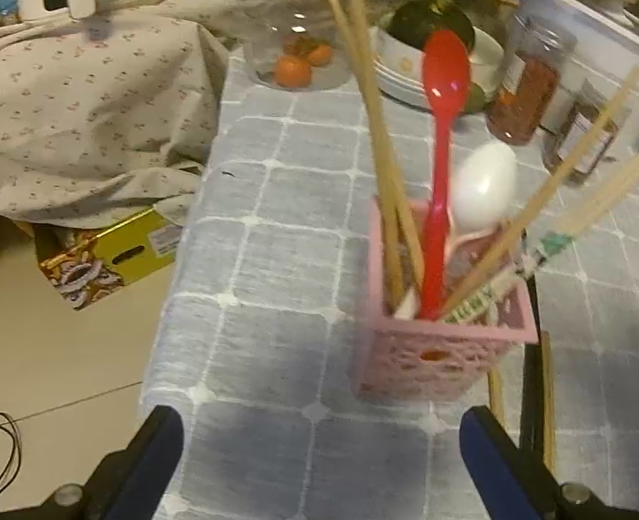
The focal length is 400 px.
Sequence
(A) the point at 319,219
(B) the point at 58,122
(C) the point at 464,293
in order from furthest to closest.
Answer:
(B) the point at 58,122 → (A) the point at 319,219 → (C) the point at 464,293

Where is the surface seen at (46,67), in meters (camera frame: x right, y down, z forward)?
(-0.335, -0.252, 0.375)

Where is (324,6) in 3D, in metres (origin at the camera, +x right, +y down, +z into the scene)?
(0.006, -0.280, 0.378)

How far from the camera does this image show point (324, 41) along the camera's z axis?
1.441 ft

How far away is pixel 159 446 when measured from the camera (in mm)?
88

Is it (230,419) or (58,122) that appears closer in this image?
(230,419)

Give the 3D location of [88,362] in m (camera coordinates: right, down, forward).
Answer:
(-0.372, 0.154, 0.554)

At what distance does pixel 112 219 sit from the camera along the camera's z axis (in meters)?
0.559

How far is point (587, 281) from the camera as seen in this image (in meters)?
0.301

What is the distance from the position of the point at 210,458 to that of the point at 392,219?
6.62 inches

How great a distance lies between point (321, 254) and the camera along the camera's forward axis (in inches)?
11.74

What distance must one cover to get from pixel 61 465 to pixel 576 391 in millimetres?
649

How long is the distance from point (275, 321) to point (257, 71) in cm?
31.7

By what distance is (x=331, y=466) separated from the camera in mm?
209

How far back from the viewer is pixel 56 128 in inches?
16.69

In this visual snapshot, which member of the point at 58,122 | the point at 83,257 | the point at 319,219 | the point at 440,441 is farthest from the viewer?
the point at 83,257

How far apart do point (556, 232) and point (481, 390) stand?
13.1 centimetres

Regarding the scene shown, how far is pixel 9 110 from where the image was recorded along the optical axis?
378 mm

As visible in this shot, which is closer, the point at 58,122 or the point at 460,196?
the point at 460,196

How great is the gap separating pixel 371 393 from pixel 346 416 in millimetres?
21

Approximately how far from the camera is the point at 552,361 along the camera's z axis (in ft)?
0.833

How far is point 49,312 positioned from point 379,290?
67.4cm
